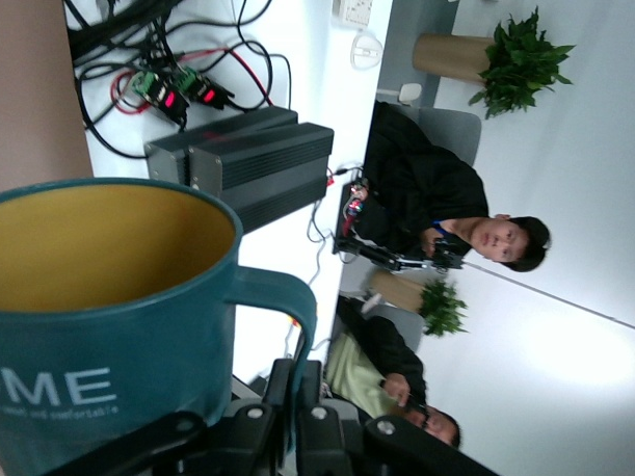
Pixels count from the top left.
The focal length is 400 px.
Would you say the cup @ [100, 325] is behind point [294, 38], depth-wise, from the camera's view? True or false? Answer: false
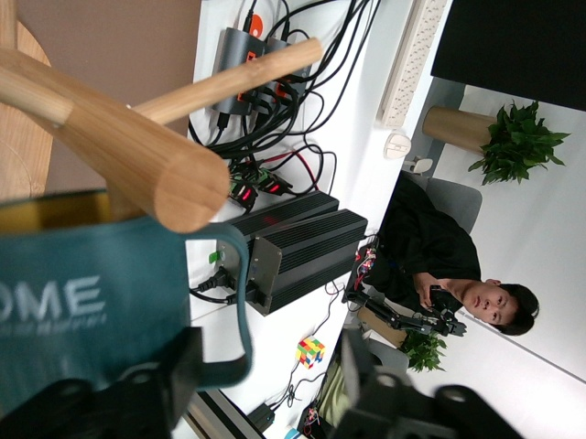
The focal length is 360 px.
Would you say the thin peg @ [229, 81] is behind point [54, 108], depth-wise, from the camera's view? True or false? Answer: true
